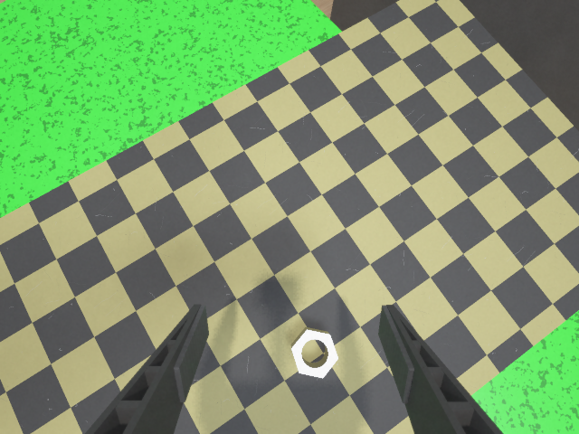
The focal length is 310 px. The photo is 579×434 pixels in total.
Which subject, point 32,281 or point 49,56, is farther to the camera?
point 49,56

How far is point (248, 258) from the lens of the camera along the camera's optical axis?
0.889 ft

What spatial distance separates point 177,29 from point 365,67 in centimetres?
19.9

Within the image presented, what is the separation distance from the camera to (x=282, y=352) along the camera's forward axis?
25.5 cm

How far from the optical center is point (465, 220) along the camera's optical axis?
0.282m

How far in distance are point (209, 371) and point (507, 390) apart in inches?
9.59

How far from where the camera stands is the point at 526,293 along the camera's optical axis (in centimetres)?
26.9

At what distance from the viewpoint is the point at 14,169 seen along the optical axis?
285mm

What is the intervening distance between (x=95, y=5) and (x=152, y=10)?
0.198 ft

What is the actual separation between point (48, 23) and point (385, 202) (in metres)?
0.388

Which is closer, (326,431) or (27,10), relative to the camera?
(326,431)

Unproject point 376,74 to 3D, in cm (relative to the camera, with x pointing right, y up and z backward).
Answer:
(8.9, 14.5, -31.4)

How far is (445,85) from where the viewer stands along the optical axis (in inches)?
12.30

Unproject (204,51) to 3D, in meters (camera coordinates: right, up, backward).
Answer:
(-0.088, 0.170, -0.317)

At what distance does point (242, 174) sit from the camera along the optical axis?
0.288 m

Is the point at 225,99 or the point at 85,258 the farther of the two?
the point at 225,99

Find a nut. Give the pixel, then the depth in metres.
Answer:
(324, 362), 0.242 metres

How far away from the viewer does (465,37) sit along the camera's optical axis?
0.326 m
